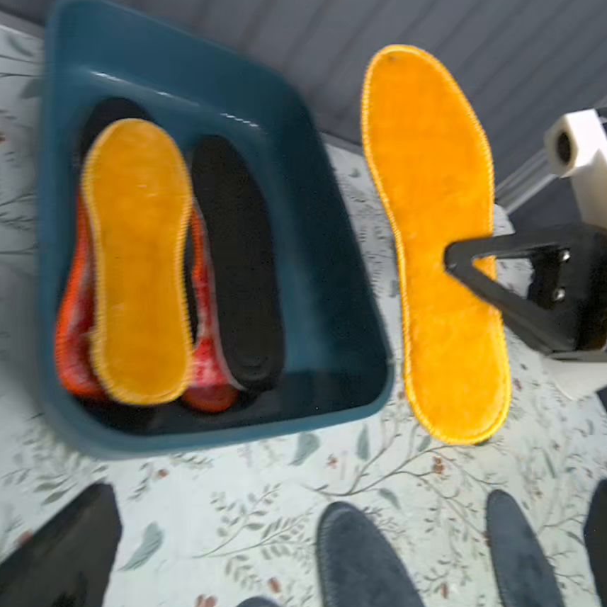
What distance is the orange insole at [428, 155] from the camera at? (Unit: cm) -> about 29 cm
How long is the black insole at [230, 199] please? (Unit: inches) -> about 9 in
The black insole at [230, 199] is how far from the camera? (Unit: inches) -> about 17 in
